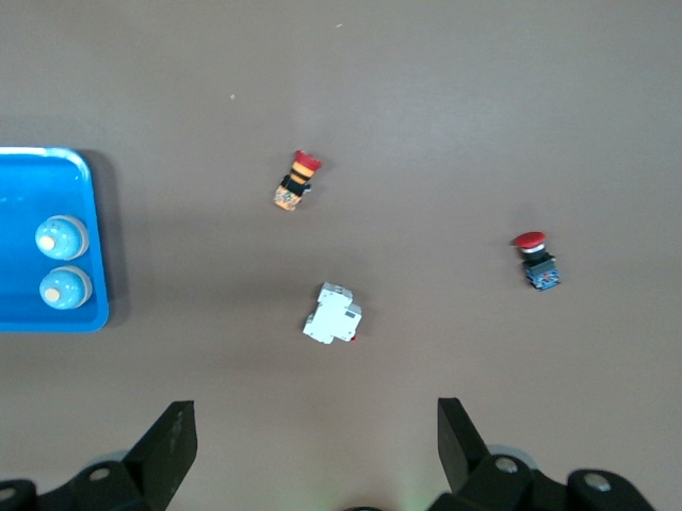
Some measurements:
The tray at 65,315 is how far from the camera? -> Approx. 0.612 meters
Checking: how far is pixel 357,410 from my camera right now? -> Approx. 0.658 meters
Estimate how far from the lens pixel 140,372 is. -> Approx. 0.650 meters
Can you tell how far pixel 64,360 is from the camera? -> Approx. 0.649 meters
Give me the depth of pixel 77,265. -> Approx. 0.608 meters
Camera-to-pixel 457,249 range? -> Approx. 0.593 meters
